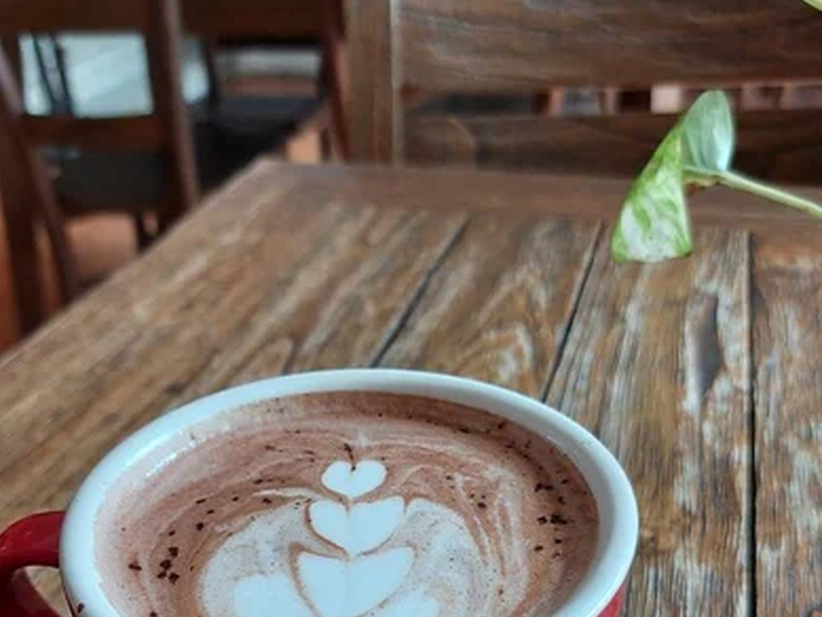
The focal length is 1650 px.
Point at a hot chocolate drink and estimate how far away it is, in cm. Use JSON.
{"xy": [347, 535], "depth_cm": 34.3}
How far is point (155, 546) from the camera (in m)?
0.34
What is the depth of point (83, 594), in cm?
30.7
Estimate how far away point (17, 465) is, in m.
0.49
